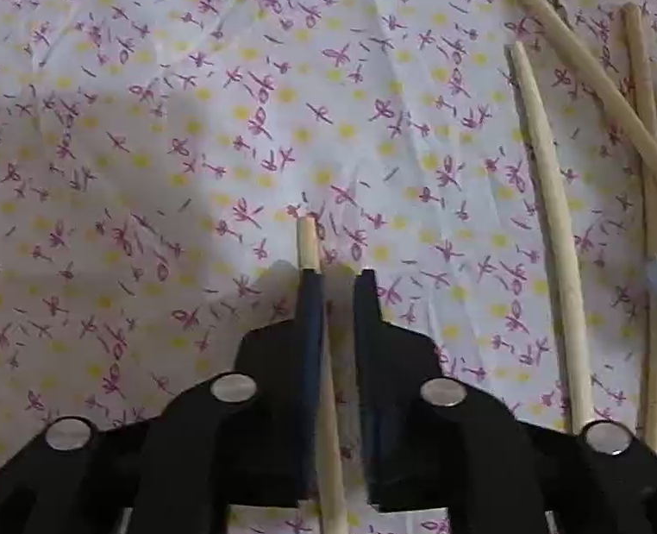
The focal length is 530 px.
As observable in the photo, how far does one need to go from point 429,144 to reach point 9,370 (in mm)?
133

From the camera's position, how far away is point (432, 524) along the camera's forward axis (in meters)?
0.13

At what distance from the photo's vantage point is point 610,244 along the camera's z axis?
13.7 centimetres

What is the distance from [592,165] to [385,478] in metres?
0.11

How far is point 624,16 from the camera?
14.5 cm

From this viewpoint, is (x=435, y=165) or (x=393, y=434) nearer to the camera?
(x=393, y=434)

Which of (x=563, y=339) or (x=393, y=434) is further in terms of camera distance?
(x=563, y=339)

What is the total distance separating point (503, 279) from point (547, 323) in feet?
0.06

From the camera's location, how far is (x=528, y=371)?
13.4 cm

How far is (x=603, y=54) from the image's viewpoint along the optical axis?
14.3 centimetres

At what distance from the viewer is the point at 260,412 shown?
0.08m

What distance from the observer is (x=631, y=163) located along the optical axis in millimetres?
140

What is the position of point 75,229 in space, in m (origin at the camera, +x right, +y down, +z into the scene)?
(-0.069, -0.008, 0.134)

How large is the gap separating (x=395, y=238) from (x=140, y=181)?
0.07m

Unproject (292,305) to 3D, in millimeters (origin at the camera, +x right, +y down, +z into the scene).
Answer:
(-9, 10, 135)

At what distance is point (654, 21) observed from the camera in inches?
5.73

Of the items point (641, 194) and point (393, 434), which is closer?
point (393, 434)

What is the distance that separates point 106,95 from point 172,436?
105 millimetres

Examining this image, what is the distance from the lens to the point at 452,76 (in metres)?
0.14

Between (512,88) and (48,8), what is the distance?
0.15 m

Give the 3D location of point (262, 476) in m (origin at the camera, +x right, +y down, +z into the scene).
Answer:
(-0.010, 0.032, 0.076)
